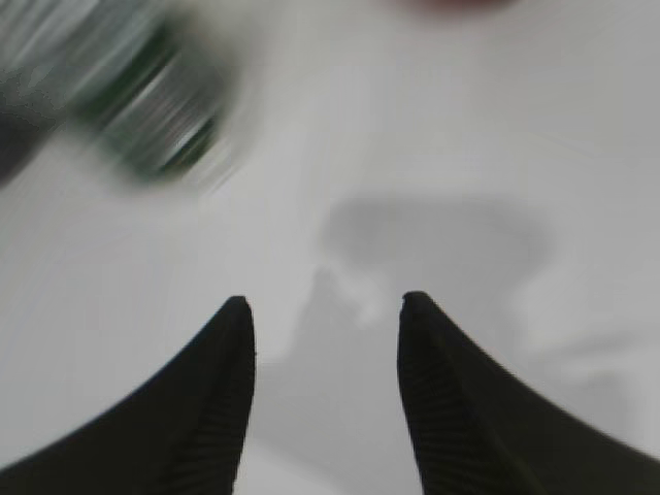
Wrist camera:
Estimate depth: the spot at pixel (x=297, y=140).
approximately 18.4 centimeters
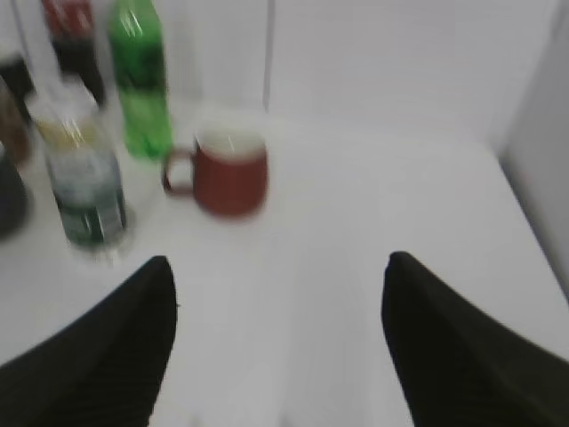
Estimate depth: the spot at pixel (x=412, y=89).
approximately 62.5 centimeters
